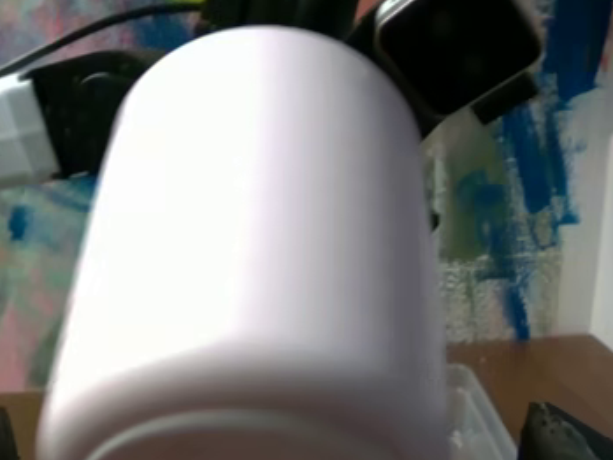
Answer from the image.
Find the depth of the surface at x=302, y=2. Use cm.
24.8
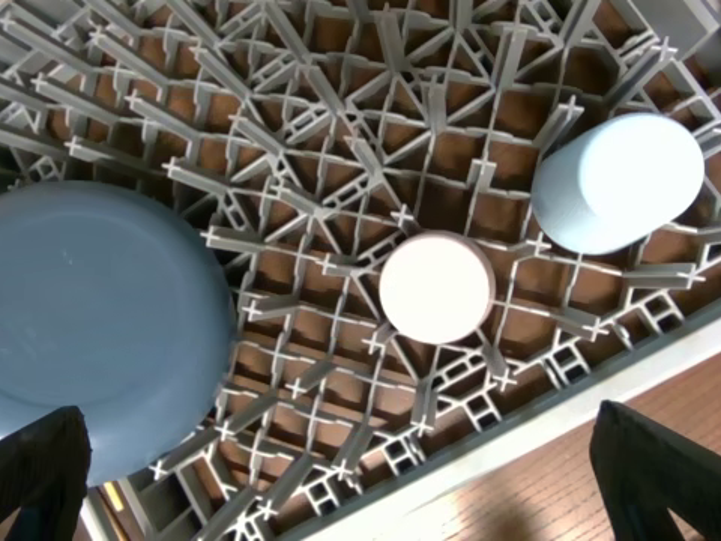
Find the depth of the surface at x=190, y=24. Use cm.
34.6
